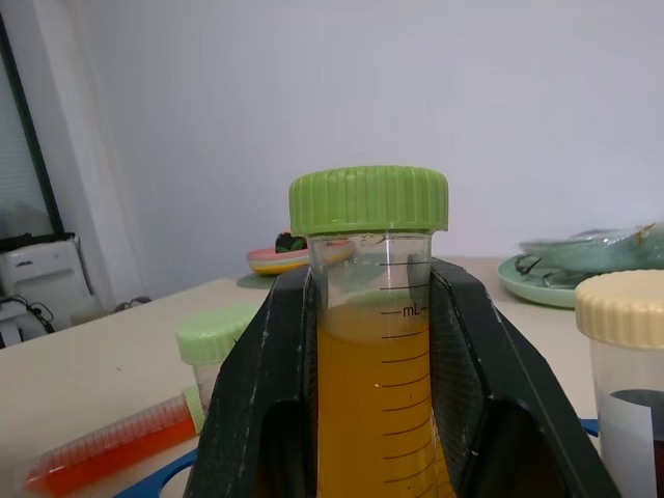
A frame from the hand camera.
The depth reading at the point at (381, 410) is 8 centimeters.
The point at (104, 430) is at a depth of 28 centimeters.
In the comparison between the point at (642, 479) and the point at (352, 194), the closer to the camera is the point at (352, 194).
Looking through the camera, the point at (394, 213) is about 8 centimeters away.
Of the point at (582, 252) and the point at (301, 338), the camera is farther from the point at (582, 252).
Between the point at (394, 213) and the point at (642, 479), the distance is 11 centimeters.
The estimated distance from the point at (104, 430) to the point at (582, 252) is 44 centimeters.
